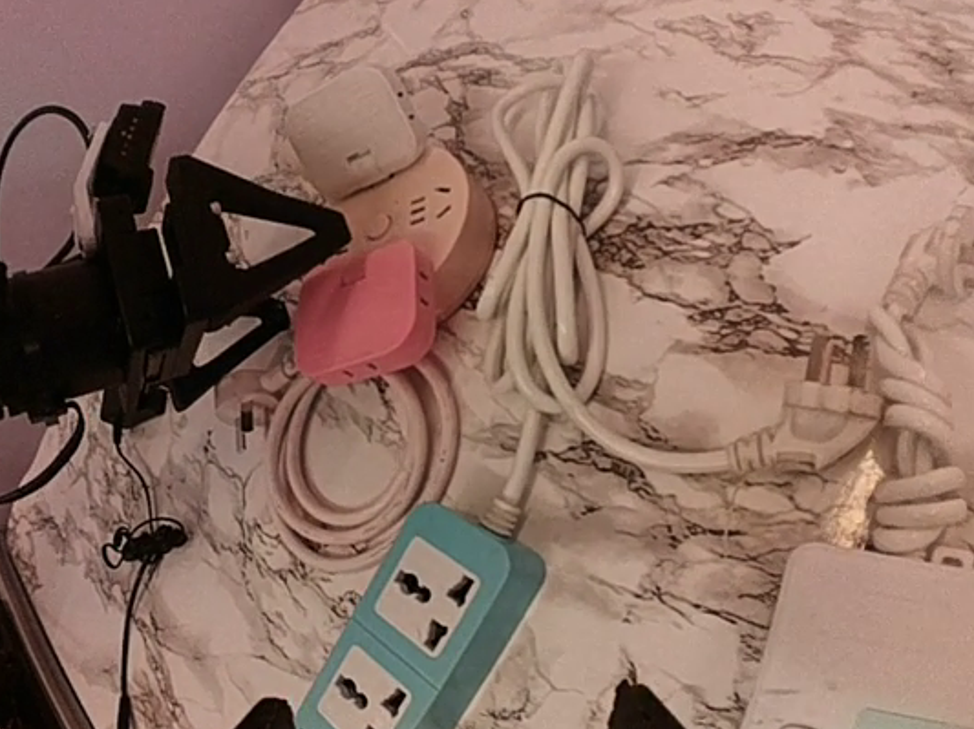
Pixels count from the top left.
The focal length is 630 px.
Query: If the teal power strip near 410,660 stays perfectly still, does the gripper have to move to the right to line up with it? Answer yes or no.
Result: No
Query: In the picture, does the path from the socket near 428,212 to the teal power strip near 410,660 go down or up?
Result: Down
